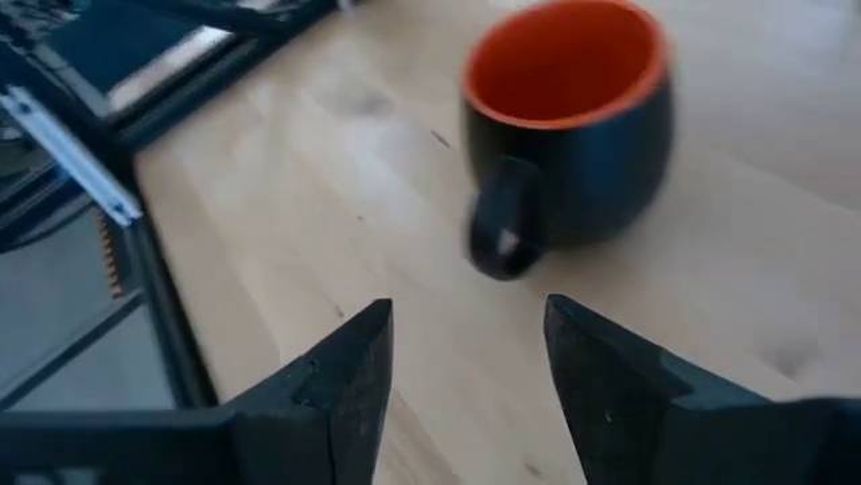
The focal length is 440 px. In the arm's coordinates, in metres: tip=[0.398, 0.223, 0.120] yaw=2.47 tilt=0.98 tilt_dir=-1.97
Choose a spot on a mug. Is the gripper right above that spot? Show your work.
Mug: pixel (569, 89)
Going straight down, the gripper lands at: (550, 416)
Offset right in the image ≈ 0.041 m
Offset up in the image ≈ 0.154 m
Image right, in the arm's axes = (cos(yaw), sin(yaw)) = (cos(2.47), sin(2.47)) = (-0.783, 0.622)
Image up, in the arm's axes = (-sin(yaw), cos(yaw)) = (-0.622, -0.783)
Move = offset right · image right + offset up · image up = 0.041 · (-0.783, 0.622) + 0.154 · (-0.622, -0.783) = (-0.128, -0.095) m
Target = tip + move = (0.398, 0.223) + (-0.128, -0.095) = (0.270, 0.128) m
Distance to move = √((-0.128)² + (-0.095)²) = 0.159 m
Lined up (within 0.02 m)? 0.159 ≥ 0.02, so no
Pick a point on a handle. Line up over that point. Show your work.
Handle: pixel (506, 227)
Going straight down, the gripper lands at: (550, 416)
Offset right in the image ≈ 0.002 m
Offset up in the image ≈ 0.062 m
Image right, in the arm's axes = (cos(yaw), sin(yaw)) = (cos(2.47), sin(2.47)) = (-0.783, 0.622)
Image up, in the arm's axes = (-sin(yaw), cos(yaw)) = (-0.622, -0.783)
Move = offset right · image right + offset up · image up = 0.002 · (-0.783, 0.622) + 0.062 · (-0.622, -0.783) = (-0.040, -0.047) m
Target = tip + move = (0.398, 0.223) + (-0.040, -0.047) = (0.358, 0.176) m
Distance to move = √((-0.040)² + (-0.047)²) = 0.062 m
Already lined up (within 0.02 m)? 0.062 ≥ 0.02, so no
